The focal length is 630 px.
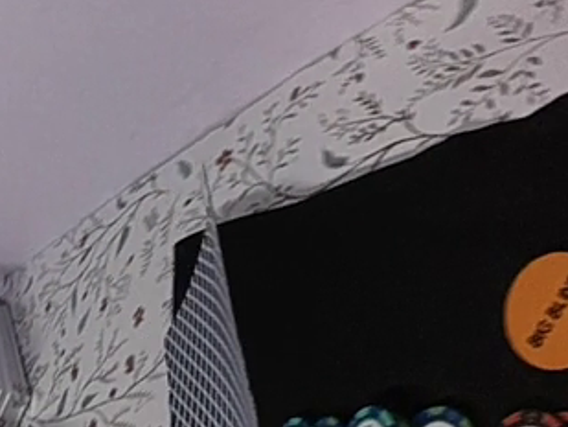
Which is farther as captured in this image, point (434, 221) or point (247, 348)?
point (247, 348)

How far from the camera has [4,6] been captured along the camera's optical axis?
387mm

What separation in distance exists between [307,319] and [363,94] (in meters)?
0.142

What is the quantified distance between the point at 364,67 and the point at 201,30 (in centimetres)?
11.4

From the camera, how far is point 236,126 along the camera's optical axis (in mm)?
480

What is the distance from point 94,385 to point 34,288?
244mm

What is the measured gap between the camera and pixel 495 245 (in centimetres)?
27.2

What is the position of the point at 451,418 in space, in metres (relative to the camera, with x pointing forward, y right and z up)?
(0.256, 0.073, -0.089)

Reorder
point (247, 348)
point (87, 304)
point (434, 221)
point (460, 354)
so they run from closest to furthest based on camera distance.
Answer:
point (460, 354), point (434, 221), point (247, 348), point (87, 304)

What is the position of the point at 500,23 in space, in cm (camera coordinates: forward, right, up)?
(31.6, 11.8, 10.3)

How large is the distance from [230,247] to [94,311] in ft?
0.750

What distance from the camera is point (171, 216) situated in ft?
1.667

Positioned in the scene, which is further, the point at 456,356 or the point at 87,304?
the point at 87,304

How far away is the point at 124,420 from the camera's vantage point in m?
0.465

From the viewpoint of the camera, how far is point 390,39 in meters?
0.379

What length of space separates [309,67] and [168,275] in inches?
7.60

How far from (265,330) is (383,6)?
0.706 ft

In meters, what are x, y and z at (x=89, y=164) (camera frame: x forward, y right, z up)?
(0.563, -0.181, 0.046)

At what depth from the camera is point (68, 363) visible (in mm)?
569

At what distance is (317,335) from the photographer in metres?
0.335

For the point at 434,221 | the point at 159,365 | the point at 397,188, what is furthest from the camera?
the point at 159,365

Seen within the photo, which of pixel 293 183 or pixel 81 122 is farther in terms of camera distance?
pixel 81 122

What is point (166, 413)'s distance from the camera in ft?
1.394
